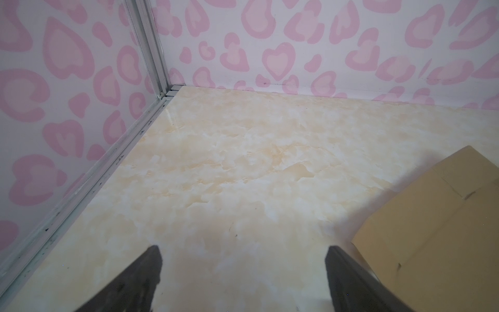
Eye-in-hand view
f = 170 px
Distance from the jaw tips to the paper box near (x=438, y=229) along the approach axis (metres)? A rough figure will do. 0.08 metres in the pointing direction.
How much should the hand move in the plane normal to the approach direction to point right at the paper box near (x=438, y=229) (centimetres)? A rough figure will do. Move 22 centimetres to the right and 7 centimetres down.
